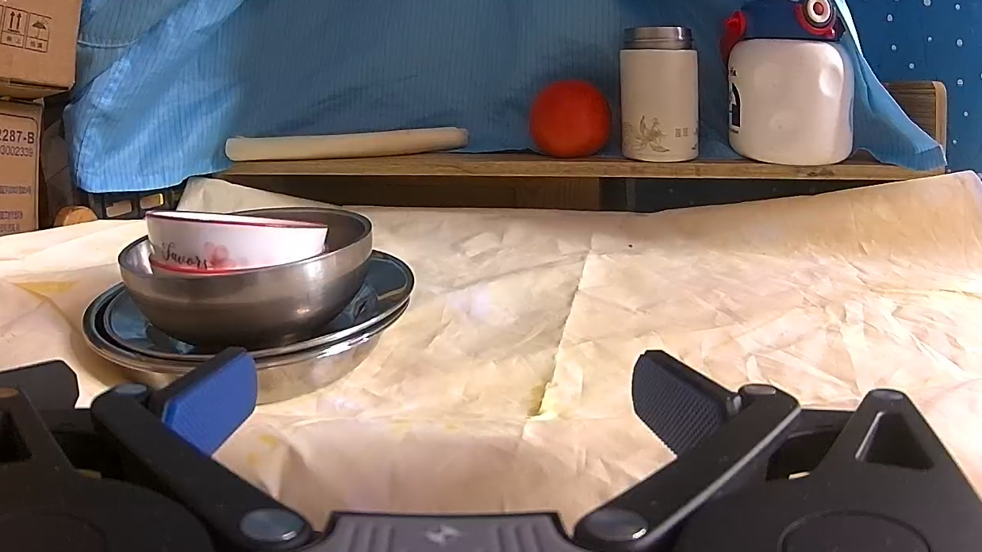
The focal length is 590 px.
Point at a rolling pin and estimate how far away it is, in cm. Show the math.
Pixel: (350, 141)
Opposite edges: (225, 151), (467, 139)
Size in pixels = sqrt((467 - 225)^2 + (151 - 139)^2) = 242 px
Real size ≈ 23.9 cm
Distance = focal length * real size / size in pixels = 590 * 23.9 / 242 = 58.3 cm
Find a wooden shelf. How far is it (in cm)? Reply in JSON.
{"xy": [580, 165], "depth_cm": 46.5}
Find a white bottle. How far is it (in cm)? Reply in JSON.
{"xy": [790, 82], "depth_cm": 38.3}
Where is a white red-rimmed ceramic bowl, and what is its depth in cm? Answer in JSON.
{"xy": [231, 244], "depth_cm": 22.9}
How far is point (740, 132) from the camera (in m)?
0.43
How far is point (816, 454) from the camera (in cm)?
7.4
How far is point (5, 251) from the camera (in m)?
0.33
